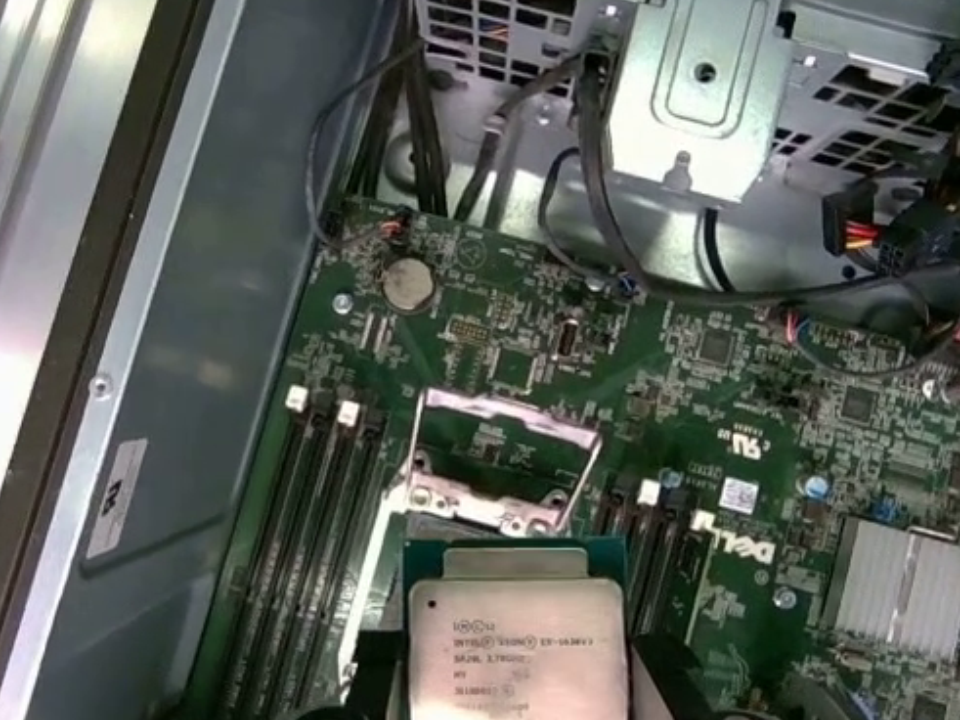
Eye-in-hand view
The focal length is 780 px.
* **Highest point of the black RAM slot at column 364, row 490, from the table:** 0.028 m
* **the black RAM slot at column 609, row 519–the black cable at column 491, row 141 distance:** 0.161 m
